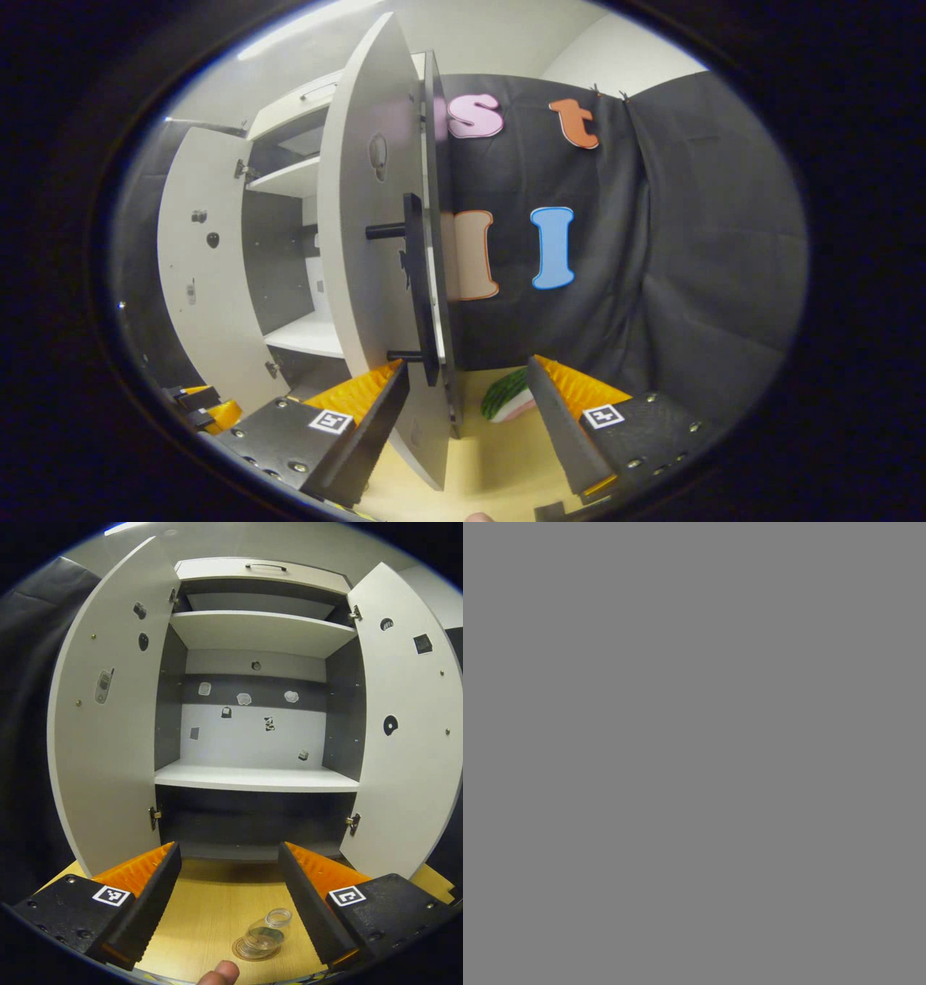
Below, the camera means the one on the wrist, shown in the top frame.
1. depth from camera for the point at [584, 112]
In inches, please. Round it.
The depth is 23 inches.
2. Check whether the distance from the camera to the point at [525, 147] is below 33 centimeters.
No
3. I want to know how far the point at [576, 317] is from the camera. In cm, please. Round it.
It's about 73 centimeters away.
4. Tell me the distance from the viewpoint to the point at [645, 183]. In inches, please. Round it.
Depth: 25 inches.
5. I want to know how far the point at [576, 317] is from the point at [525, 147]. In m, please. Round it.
Just about 0.67 meters.
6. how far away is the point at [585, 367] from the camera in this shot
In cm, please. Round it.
Roughly 77 centimeters from the viewpoint.
